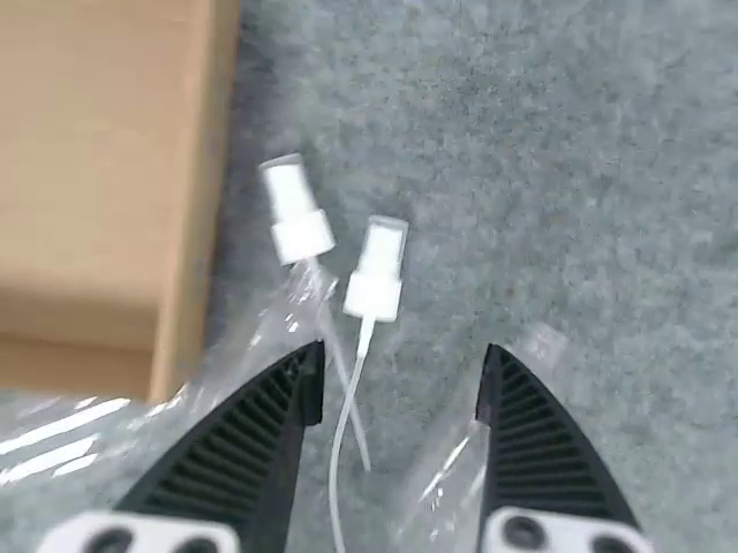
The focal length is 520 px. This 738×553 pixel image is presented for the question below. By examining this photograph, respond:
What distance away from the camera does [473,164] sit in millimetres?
240

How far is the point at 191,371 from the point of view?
0.230 metres

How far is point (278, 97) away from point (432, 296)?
4.51 inches

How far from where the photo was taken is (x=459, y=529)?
26.1 centimetres

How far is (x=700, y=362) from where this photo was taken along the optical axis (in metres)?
0.260

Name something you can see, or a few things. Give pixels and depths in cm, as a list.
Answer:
- box wall (105,173): 23.6 cm

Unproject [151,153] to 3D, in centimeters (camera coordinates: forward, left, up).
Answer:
(23.4, 10.2, 5.5)

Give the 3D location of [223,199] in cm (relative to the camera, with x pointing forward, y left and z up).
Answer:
(23.5, 7.1, 3.5)

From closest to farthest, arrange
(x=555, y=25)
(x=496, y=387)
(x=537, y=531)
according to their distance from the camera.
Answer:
(x=537, y=531)
(x=496, y=387)
(x=555, y=25)

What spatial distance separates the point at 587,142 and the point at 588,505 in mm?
199

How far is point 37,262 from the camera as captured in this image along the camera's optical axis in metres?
0.241

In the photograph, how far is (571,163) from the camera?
243 millimetres

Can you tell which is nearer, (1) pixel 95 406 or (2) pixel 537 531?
(2) pixel 537 531

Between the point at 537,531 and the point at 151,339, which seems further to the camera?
the point at 151,339

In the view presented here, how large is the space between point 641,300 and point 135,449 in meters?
0.252

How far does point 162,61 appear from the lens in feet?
0.745

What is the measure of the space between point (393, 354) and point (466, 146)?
0.103m

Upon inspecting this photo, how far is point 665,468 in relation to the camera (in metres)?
0.266
